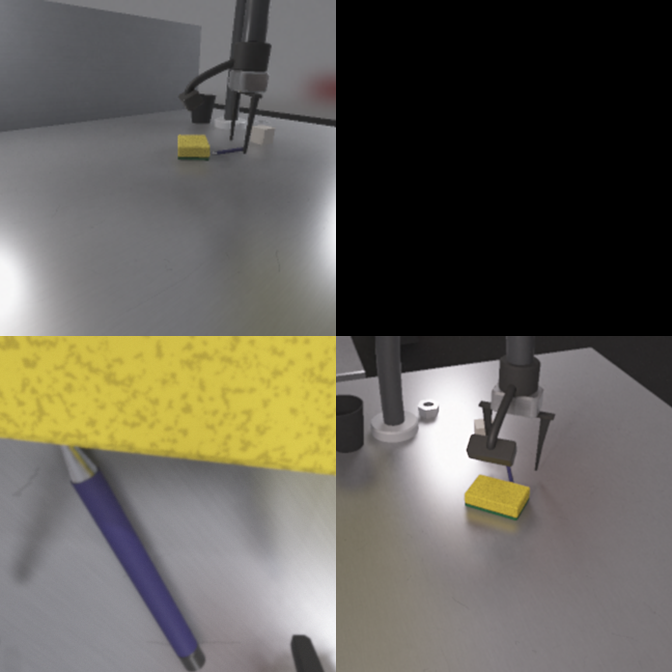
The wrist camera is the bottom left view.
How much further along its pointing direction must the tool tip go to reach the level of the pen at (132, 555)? 0.6 cm
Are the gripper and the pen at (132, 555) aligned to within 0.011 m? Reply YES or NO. NO
